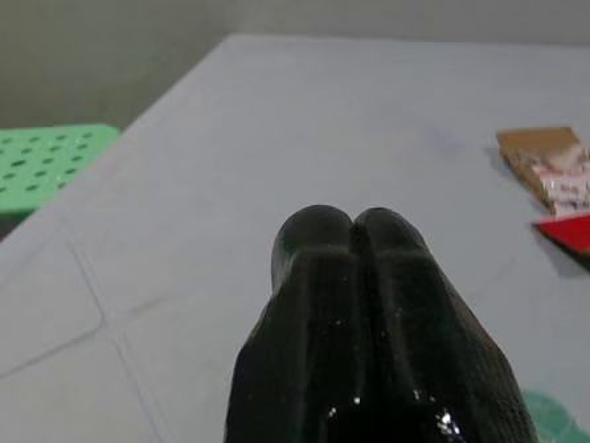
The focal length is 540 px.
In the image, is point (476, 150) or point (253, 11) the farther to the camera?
point (253, 11)

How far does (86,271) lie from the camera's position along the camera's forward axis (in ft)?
1.014

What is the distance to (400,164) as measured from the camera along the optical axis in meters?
0.427

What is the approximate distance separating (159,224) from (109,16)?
0.628 m

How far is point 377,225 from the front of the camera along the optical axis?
89 mm

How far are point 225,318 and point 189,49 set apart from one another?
68.2 centimetres

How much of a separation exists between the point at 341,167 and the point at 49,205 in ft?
0.701

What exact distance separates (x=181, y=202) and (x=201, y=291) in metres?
0.099

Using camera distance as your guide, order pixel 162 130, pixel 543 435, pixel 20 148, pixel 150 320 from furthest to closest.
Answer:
pixel 20 148 → pixel 162 130 → pixel 150 320 → pixel 543 435

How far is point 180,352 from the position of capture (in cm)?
25.8

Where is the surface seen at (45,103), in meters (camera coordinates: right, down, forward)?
(-0.428, -0.203, 0.921)

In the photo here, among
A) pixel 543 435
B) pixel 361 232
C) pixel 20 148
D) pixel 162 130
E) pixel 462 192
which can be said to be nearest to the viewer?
pixel 361 232

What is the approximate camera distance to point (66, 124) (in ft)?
3.080

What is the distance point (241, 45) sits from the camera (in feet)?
2.599

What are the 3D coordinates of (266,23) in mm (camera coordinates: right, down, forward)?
(-45, -317, 840)

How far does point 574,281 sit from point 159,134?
351 mm

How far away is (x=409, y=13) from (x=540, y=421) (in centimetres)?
73.8

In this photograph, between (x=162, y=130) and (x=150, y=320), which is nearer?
(x=150, y=320)

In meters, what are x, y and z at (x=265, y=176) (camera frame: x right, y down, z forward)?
(-0.022, -0.035, 0.410)

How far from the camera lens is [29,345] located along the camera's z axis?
0.855 feet

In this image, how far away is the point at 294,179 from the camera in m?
0.408

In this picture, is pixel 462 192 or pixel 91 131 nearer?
pixel 462 192

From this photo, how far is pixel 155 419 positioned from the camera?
0.741ft
